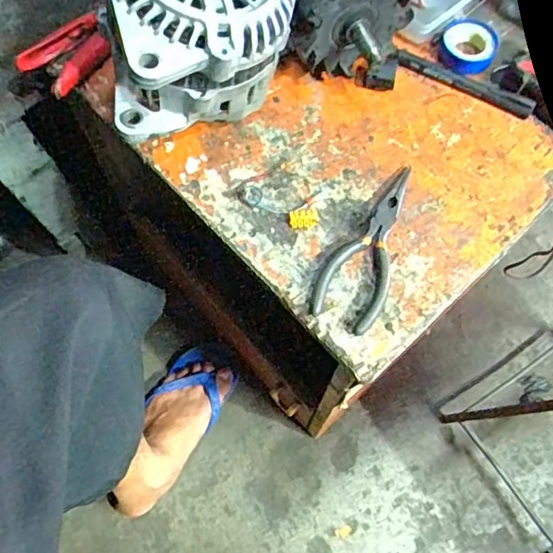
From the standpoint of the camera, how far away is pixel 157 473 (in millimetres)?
752

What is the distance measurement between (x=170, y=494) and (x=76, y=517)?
5.41 inches

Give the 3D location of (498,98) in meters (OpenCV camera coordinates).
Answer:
(0.201, -0.161, 0.505)

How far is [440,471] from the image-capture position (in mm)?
857

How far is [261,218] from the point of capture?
1.516 feet

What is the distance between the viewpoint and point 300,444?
0.866 m

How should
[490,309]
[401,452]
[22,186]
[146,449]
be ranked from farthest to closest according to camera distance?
[490,309] > [401,452] > [146,449] > [22,186]

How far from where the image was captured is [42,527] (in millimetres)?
333

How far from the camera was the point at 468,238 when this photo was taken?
45.4 centimetres

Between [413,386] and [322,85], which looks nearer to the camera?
[322,85]

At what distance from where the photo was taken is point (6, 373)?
34.9 centimetres

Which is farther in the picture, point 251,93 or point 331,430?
point 331,430

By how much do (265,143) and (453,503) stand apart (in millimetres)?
642

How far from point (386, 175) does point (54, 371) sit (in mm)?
304

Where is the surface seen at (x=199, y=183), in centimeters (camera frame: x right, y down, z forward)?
(-6.6, -7.9, 47.5)

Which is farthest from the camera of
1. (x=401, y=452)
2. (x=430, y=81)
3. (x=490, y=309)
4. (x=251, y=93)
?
(x=490, y=309)

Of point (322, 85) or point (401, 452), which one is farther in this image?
point (401, 452)

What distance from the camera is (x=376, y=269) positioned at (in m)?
0.437

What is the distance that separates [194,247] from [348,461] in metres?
0.409

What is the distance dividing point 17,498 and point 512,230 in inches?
16.01

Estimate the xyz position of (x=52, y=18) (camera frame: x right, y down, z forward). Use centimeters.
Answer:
(-21.5, -24.8, 53.5)

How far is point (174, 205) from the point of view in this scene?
0.809 m

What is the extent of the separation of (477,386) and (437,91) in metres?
0.548
